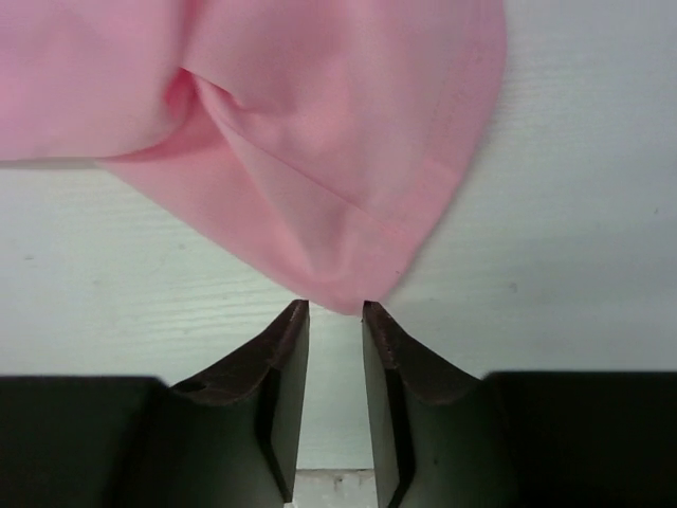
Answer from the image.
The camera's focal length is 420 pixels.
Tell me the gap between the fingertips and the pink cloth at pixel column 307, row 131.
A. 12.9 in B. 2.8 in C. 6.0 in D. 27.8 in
B
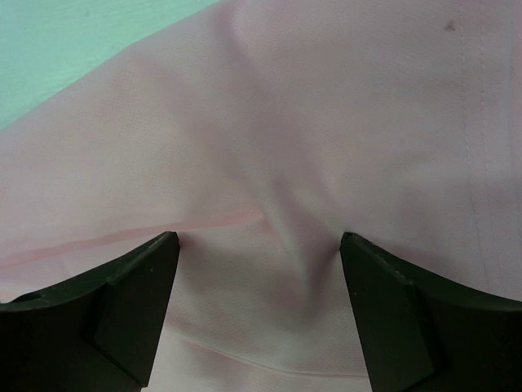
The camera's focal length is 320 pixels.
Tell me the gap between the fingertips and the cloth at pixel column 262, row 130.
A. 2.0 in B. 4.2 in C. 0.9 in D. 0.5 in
A
